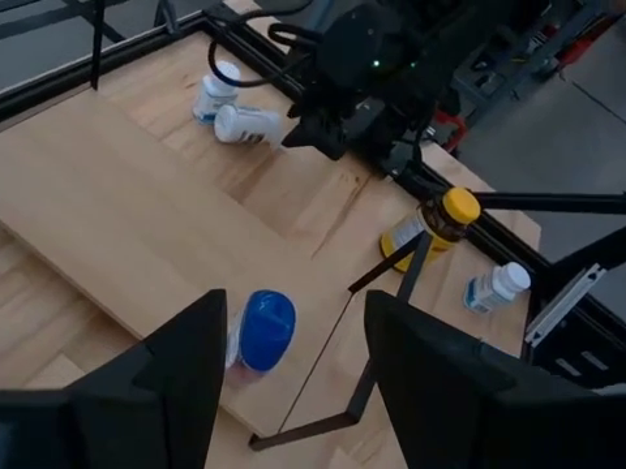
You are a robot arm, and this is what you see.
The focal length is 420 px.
[request] How broad is the blue lid at (269, 318)?
[reply] 40mm
[request] Estimate the actual length of the blue lid at (269, 318).
[reply] 64mm
[request] Find the distance between the blue lid at (269, 318) and the camera.
[reply] 333mm
